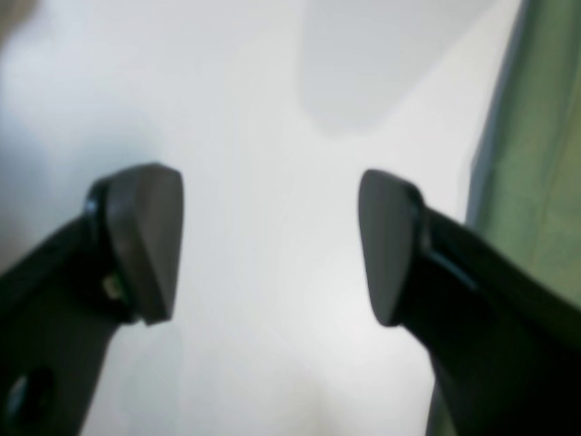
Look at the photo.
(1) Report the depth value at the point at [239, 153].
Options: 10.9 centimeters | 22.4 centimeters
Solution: 22.4 centimeters
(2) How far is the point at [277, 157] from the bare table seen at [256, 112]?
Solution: 3.0 centimeters.
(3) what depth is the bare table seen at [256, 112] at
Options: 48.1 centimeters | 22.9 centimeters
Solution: 22.9 centimeters
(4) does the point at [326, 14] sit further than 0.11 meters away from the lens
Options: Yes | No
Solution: Yes
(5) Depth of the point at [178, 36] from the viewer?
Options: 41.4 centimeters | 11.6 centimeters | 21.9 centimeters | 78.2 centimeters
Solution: 21.9 centimeters
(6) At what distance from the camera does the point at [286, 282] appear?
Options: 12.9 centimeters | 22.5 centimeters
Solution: 22.5 centimeters
